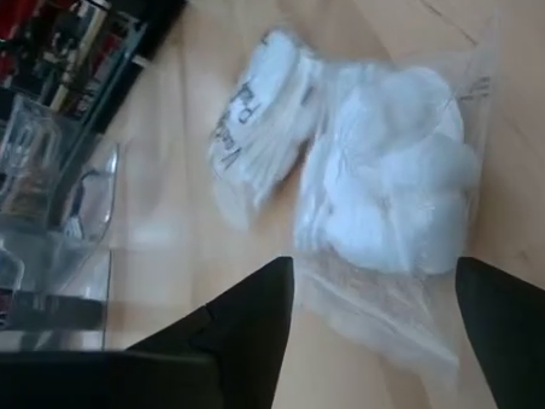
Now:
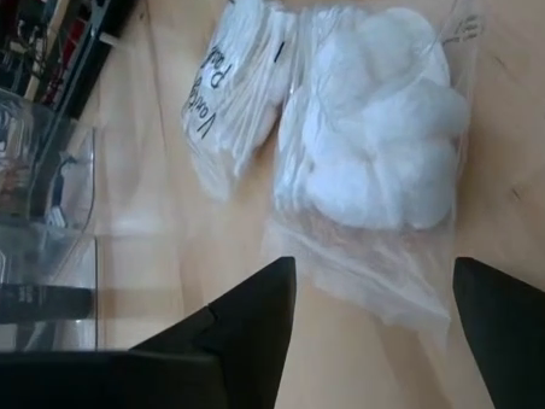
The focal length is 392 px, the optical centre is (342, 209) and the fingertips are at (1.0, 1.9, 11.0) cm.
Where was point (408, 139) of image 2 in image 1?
[421, 189]
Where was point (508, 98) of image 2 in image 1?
[517, 158]
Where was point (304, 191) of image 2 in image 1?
[323, 232]
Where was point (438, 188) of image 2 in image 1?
[448, 237]
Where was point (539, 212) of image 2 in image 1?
[544, 274]
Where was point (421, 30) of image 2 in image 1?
[438, 88]
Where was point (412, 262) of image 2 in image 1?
[422, 306]
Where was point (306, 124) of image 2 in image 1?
[328, 169]
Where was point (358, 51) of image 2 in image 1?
[379, 104]
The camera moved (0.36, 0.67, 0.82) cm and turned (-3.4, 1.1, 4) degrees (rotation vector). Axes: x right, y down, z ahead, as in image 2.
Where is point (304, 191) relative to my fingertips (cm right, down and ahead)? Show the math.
Same point in image 1: (323, 232)
Lens distortion: small
With the camera's turn undone = (323, 232) rotated by (3.4, -1.1, -4) degrees = (316, 210)
Parallax in y = 210 - 191 = 19 px
Pixels from centre = 210 - 209 = 1 px
Depth = (focal length * move down - pixels from centre * move ahead) / parallax = (392 * 0.67 - 1 * 0.82) / 19 = (262.64 - 0.82) / 19 = 261.82 / 19 = 13.8 cm
Right of the camera = (x - centre x) * depth / focal length = (304 - 342) * 13.8 / 392 = -1.3 cm
Down from the camera = (y - centre y) * depth / focal length = (191 - 209) * 13.8 / 392 = -0.6 cm
From the fingertips = (right, down, depth) - fingertips = (-1.3, -0.6, 13.8) - (1.0, 1.9, 11.0) = (-2.3, -2.5, 2.8) cm
If I closed now, would that point be between the fingertips? no
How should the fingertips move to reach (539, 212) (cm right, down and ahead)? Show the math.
Same point in image 1: (544, 274)
Lens distortion: small
With the camera's turn undone = (544, 274) rotated by (3.4, -1.1, -4) degrees = (536, 236)
Parallax in y = 236 - 212 = 24 px
Pixels from centre = 236 - 209 = 27 px
Depth = (focal length * move down - pixels from centre * move ahead) / parallax = (392 * 0.67 - 27 * 0.82) / 24 = (262.64 - 22.14) / 24 = 240.5 / 24 = 10.0 cm
Right of the camera = (x - centre x) * depth / focal length = (539 - 342) * 10.0 / 392 = 5.0 cm
Down from the camera = (y - centre y) * depth / focal length = (212 - 209) * 10.0 / 392 = 0.1 cm
From the fingertips = (right, down, depth) - fingertips = (5.0, 0.1, 10.0) - (1.0, 1.9, 11.0) = (4.0, -1.8, -1.0) cm
If I closed now, would that point be between the fingertips? no
